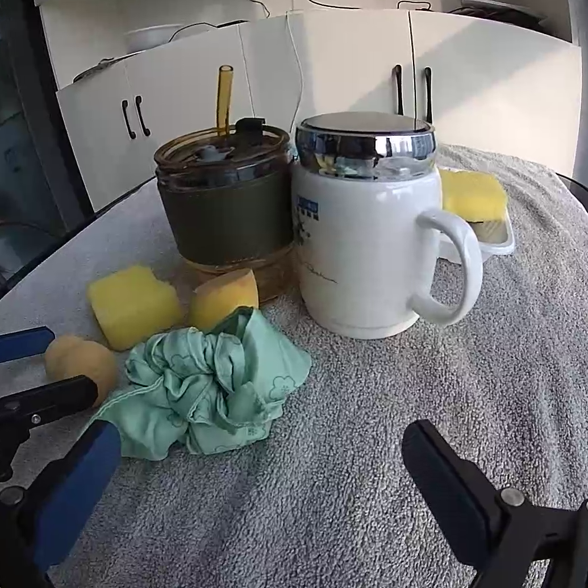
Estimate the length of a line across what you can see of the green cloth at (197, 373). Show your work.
Real size ~ 5.7 cm
Opposite edges: (184, 327), (221, 453)
Size in the image = sqrt((221 - 184)**2 + (453 - 327)**2) = 131 px
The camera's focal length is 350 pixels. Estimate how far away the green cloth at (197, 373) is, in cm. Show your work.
Depth = focal length * real size / size in the image = 350 * 5.7 / 131 = 15.2 cm
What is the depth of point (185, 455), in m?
0.16
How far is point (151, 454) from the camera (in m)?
0.14
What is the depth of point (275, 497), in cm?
13.9
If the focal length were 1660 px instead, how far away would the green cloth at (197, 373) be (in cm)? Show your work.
Depth = focal length * real size / size in the image = 1660 * 5.7 / 131 = 72.2 cm
